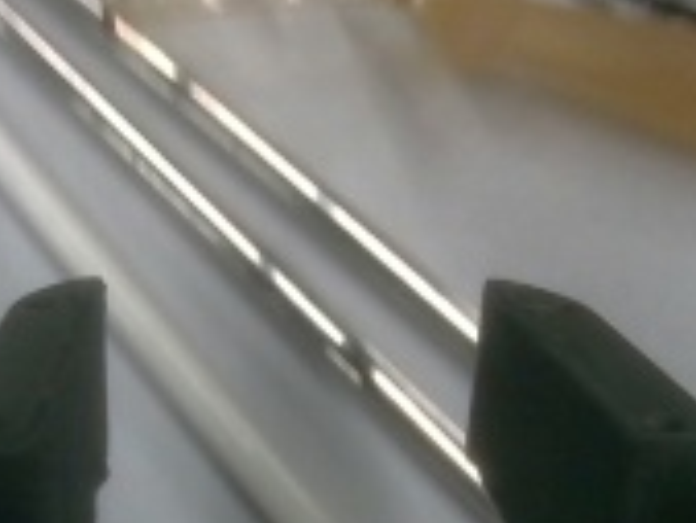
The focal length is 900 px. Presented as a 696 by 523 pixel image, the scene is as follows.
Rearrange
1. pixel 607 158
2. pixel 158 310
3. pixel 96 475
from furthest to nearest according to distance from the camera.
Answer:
pixel 607 158 > pixel 158 310 > pixel 96 475

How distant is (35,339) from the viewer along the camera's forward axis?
0.274 feet

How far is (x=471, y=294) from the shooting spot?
0.147 m

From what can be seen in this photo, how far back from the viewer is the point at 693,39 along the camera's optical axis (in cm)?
14.5

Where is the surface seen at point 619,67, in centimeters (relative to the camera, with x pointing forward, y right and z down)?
(14.3, 4.0, -2.9)

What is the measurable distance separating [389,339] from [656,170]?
0.176 feet

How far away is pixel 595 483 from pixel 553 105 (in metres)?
0.090

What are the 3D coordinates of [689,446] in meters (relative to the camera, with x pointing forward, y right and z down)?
(0.072, 0.025, 0.014)

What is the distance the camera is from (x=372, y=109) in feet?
0.483

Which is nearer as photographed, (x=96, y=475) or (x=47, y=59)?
(x=96, y=475)

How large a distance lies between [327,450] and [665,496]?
73 mm

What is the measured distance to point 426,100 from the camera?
0.150 metres

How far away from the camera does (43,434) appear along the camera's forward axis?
0.069 m

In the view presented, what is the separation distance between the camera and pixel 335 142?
5.72 inches

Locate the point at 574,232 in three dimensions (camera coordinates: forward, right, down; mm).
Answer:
(152, 36, -5)

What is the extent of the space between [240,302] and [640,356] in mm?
68

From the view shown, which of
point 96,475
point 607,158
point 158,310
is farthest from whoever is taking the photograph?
point 607,158

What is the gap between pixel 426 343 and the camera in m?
0.144

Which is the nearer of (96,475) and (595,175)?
(96,475)

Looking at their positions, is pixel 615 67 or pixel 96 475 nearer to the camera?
pixel 96 475

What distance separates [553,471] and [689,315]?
3.17 inches

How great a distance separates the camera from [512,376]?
9.3 centimetres

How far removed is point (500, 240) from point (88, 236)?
6.6cm
